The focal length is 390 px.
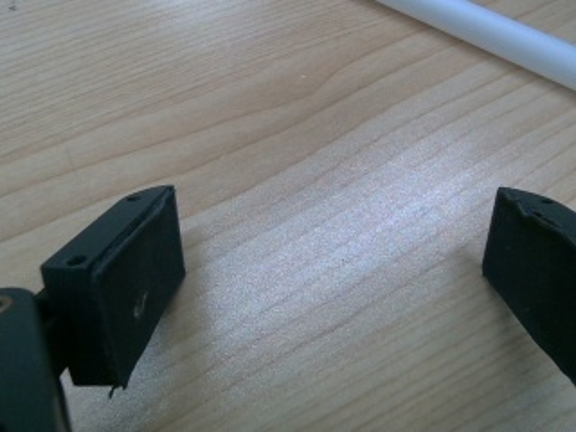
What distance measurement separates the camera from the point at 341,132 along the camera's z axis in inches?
4.77

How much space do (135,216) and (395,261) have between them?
0.213 feet

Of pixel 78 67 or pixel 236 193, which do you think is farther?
pixel 78 67

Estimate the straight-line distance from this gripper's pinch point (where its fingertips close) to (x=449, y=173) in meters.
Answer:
0.039

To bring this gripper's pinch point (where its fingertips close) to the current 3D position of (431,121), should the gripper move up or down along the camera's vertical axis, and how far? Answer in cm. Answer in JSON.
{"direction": "up", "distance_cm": 2.6}

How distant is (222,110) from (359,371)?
0.087 meters

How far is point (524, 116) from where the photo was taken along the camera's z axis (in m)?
0.122

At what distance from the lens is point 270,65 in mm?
134

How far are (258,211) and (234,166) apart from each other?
1.7cm

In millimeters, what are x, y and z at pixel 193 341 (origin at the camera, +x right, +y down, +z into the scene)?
(-23, 31, 97)

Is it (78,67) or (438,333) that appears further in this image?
(78,67)

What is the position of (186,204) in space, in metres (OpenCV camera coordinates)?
(-0.029, -0.003, 0.113)

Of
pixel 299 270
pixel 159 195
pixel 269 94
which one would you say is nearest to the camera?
pixel 159 195

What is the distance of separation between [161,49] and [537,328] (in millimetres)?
138

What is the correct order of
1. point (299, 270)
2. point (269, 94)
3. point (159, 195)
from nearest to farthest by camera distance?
1. point (159, 195)
2. point (299, 270)
3. point (269, 94)

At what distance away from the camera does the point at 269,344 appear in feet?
0.314

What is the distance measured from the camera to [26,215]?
0.371ft

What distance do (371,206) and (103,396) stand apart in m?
0.082

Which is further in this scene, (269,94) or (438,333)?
(269,94)

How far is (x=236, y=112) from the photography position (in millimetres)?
126

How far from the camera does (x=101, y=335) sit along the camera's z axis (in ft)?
0.203

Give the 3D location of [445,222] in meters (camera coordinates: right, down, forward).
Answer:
(0.044, 0.002, 0.107)

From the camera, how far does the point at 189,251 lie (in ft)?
0.350

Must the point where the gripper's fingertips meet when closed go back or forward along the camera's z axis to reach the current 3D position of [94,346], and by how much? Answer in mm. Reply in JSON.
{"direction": "back", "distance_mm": 44}

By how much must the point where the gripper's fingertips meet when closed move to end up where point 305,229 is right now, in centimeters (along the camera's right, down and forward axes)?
(-0.6, 0.8, 0.1)

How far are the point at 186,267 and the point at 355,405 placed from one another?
5.5 cm

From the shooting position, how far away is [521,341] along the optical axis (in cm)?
9.3
